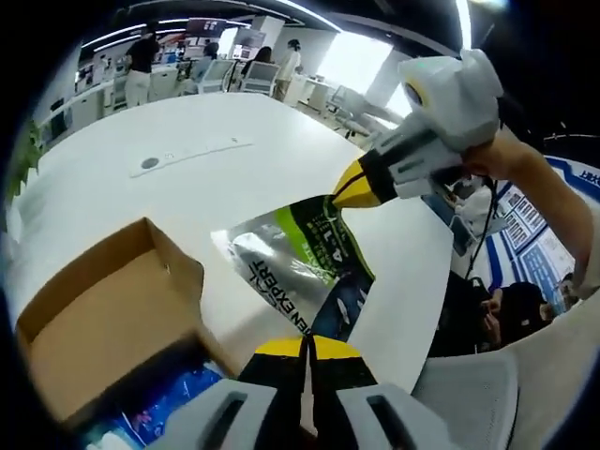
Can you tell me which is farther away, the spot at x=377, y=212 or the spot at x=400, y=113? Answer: The spot at x=400, y=113
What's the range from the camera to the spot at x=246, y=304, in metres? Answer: About 0.209 m
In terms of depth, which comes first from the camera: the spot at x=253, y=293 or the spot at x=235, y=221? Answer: The spot at x=253, y=293
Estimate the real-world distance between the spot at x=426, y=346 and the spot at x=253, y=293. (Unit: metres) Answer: About 0.287 m
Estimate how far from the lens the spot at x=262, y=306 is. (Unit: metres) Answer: About 0.215 m
